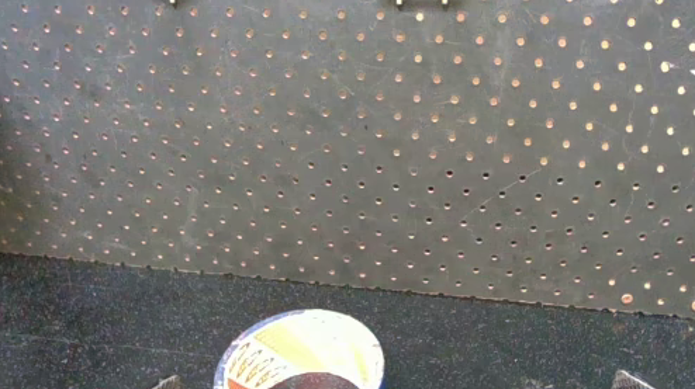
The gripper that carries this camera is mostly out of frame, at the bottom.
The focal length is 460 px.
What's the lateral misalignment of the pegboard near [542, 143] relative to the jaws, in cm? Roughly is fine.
right: 9 cm
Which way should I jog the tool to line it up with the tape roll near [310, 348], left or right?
left
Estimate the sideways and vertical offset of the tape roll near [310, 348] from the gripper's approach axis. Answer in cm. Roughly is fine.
left: 6 cm / down: 12 cm
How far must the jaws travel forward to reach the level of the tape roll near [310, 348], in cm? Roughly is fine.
approx. 15 cm
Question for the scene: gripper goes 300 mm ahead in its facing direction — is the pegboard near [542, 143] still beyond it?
no
